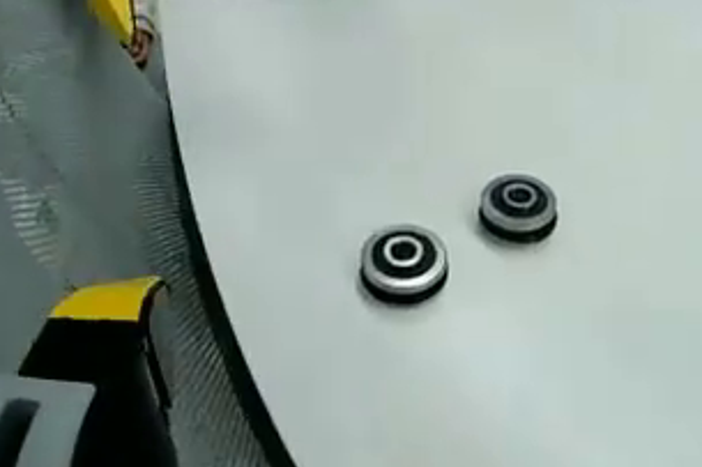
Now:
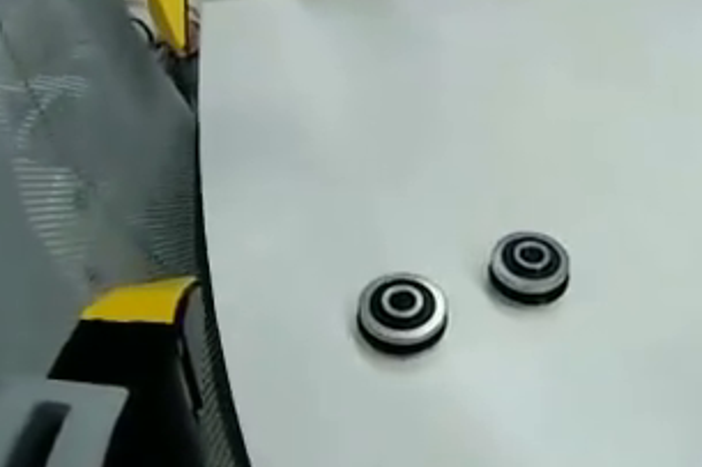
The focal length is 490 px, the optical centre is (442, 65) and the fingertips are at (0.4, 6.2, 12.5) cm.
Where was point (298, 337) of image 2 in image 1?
[304, 296]
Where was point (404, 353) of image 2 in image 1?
[408, 302]
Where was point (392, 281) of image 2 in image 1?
[391, 233]
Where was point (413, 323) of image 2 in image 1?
[415, 271]
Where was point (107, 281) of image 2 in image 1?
[77, 280]
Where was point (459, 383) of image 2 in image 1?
[463, 328]
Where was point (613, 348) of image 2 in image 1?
[608, 279]
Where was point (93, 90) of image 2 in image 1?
[63, 86]
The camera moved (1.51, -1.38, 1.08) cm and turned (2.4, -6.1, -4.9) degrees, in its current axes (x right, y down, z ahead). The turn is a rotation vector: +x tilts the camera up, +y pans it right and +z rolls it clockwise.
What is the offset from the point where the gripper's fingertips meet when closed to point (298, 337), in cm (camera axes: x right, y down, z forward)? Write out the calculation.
Same point in image 1: (304, 296)
Lens distortion: too large to triangulate
Depth ≈ 20.8 cm
Right of the camera ≈ -7.1 cm
Down from the camera ≈ 13.4 cm
From the fingertips = (right, down, depth) - fingertips = (-7.1, 13.4, 20.8) - (0.4, 6.2, 12.5) = (-7.5, 7.2, 8.3) cm
Is that point where the fingertips would close? no
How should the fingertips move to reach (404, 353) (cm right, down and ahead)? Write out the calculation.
Same point in image 1: (408, 302)
Lens distortion: large, but it mostly cancels out here
Without the rotation = (408, 302) rotated by (-2.4, 6.1, 4.9) degrees = (439, 325)
Disparity in x = 439 - 404 = 35 px
Pixels from centre = 439 - 442 = -3 px
Depth = (focal length · move right - pixels from centre · move ahead) / disparity = (490 · 1.51 - (-3) · 1.08) / 35 = (739.9 - (-3.24)) / 35 = 743.14 / 35 = 21.2 cm
Right of the camera ≈ -1.9 cm
Down from the camera ≈ 14.3 cm
From the fingertips = (right, down, depth) - fingertips = (-1.9, 14.3, 21.2) - (0.4, 6.2, 12.5) = (-2.3, 8.1, 8.7) cm
Is that point where the fingertips would close? no
